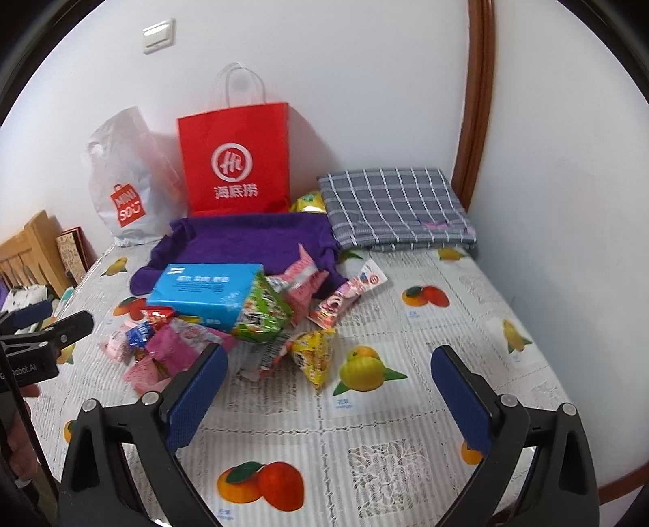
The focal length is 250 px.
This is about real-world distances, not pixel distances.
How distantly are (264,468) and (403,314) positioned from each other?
0.267 meters

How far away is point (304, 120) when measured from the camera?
19.62 inches

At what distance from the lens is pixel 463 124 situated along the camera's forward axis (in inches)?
20.30

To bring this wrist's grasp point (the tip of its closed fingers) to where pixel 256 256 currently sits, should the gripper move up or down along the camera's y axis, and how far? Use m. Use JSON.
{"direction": "up", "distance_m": 0.072}

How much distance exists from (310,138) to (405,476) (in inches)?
25.10

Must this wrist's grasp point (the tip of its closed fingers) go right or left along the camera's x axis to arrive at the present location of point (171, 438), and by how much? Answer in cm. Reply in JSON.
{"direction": "left", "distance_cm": 5.0}

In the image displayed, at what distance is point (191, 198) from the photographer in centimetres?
47.8

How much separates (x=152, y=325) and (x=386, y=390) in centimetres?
29.5

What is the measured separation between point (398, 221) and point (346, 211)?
11.4cm

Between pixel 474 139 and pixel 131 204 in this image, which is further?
pixel 474 139

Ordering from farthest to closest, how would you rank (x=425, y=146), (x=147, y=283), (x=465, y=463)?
(x=425, y=146) > (x=147, y=283) > (x=465, y=463)

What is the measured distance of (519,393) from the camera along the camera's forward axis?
0.224m

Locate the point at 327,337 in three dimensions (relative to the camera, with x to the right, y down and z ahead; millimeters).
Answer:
(-3, 64, 255)

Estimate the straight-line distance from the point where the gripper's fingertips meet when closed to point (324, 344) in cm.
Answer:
12.1

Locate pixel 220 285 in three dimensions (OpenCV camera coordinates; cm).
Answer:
(-13.6, 1.2, 29.1)

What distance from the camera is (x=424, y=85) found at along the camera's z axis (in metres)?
0.452

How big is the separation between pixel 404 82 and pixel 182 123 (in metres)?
0.506

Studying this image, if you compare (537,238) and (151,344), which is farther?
(537,238)

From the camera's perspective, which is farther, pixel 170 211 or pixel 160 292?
pixel 170 211

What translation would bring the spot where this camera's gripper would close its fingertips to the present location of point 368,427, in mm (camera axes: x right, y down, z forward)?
(38, 116, 87)

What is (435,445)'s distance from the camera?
19.4 cm

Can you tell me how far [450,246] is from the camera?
1.647 ft

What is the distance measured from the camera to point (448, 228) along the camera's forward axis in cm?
50.8

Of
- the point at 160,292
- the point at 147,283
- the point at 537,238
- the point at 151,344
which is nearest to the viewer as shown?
the point at 151,344

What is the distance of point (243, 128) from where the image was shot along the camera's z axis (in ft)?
1.309

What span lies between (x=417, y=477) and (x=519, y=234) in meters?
0.531

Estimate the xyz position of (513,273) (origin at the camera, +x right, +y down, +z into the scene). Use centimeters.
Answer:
(43.5, -0.5, 47.8)
